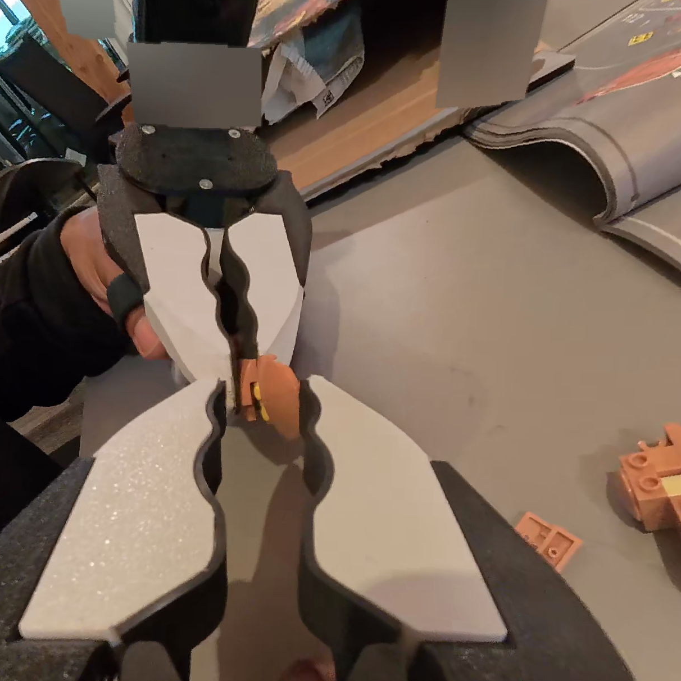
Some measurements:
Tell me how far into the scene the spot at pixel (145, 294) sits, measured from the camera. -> 17 cm
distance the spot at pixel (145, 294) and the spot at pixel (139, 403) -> 14 cm
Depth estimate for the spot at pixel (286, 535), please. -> 18 cm
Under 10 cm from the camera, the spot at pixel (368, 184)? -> no
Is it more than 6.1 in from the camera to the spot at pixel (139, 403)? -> yes
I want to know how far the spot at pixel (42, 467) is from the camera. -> 28 cm
